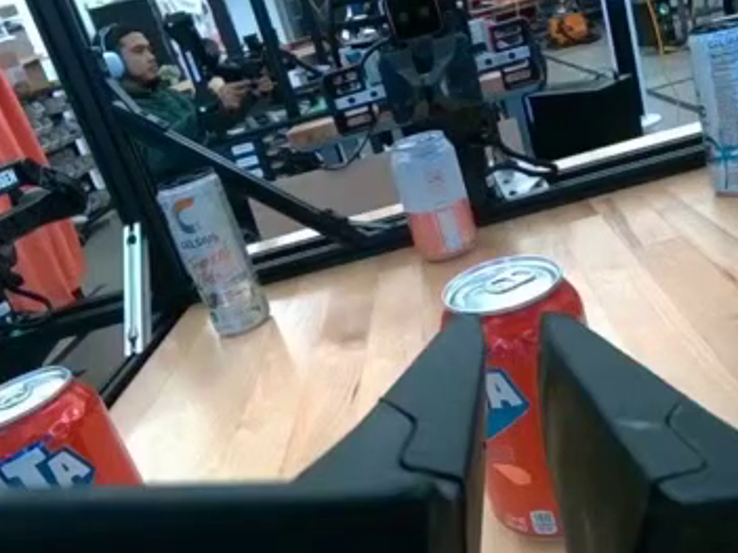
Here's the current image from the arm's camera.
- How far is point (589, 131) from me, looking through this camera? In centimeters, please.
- 269.6 centimeters
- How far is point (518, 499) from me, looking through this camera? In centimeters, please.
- 30.5 centimeters
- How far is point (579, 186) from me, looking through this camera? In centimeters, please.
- 73.4 centimeters
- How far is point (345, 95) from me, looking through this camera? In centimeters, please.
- 59.3 centimeters
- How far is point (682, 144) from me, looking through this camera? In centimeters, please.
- 75.3 centimeters
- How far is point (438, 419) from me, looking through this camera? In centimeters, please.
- 7.2 centimeters
